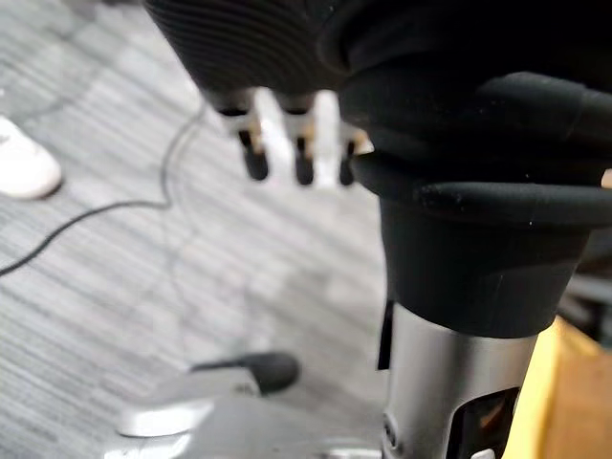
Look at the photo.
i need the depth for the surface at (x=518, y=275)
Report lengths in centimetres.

6.6 cm

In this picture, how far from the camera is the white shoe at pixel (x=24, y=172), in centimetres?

46.3 cm

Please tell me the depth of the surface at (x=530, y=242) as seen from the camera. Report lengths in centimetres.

6.2 cm

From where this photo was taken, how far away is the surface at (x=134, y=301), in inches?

18.8 in

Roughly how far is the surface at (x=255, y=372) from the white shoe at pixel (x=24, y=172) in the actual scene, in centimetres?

49.7 cm

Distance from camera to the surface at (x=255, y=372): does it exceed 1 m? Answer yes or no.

No

